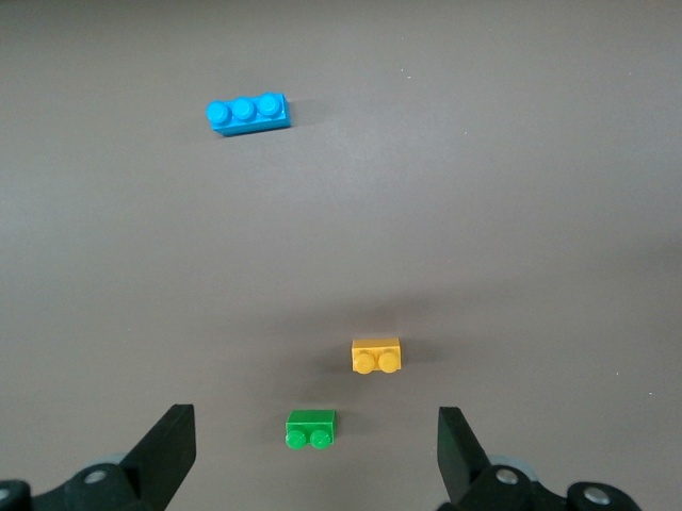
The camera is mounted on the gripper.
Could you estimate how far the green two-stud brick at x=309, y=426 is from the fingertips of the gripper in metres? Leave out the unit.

0.410

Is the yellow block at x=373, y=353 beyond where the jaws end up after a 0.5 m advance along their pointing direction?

no

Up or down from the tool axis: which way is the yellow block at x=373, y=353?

down

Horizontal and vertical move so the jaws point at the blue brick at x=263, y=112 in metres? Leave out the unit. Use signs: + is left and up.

[0.086, 0.209]

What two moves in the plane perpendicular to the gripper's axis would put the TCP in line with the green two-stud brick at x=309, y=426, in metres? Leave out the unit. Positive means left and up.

[0.036, -0.189]

